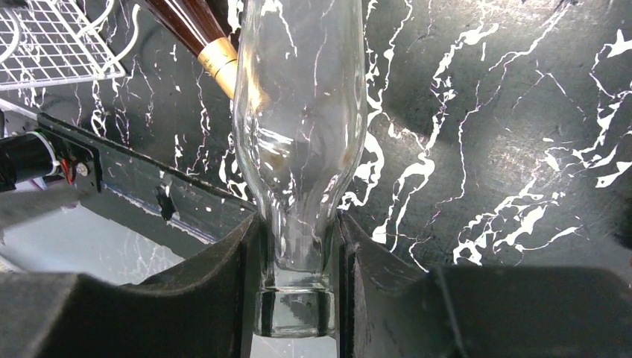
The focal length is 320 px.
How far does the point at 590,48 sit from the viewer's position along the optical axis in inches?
7.58

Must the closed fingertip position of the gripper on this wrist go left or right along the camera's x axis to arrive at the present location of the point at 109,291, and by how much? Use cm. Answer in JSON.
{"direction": "left", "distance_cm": 1.7}

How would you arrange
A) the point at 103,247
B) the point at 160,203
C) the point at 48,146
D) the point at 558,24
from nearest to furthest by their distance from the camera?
the point at 558,24
the point at 160,203
the point at 48,146
the point at 103,247

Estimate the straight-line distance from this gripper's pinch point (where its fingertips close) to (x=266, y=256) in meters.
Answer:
0.029

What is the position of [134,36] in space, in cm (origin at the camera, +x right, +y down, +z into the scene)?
(-18.5, -14.8, 32.5)

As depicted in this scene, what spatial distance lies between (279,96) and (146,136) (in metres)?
0.329

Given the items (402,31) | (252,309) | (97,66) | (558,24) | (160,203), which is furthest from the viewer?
(160,203)

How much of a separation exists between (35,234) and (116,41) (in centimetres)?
48.9

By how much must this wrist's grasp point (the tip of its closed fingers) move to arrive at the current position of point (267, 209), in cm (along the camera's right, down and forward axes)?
(-1.1, -0.7, -2.7)

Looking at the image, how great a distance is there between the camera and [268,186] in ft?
0.388

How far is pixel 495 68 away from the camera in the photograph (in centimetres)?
21.6

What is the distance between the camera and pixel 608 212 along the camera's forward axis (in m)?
0.219

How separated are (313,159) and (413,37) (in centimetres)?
16.4

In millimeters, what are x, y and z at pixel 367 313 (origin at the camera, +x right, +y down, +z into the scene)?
(10, 27, 65)

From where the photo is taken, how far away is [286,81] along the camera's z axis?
4.38 inches

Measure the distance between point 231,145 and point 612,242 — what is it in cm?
32.4

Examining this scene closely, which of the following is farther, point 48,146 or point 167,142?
point 48,146

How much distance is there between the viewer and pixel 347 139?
4.66 inches

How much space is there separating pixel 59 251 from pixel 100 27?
458 mm

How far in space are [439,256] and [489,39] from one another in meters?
0.175

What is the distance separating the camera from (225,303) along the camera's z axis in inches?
3.01

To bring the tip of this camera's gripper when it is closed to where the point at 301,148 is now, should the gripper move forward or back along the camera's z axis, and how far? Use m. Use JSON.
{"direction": "back", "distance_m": 0.035}

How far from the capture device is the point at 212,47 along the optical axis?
0.253 meters

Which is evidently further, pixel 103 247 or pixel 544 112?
pixel 103 247

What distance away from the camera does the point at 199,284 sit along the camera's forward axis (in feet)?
0.216

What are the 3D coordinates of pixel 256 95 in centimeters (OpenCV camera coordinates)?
(-2.1, -3.0, 11.2)
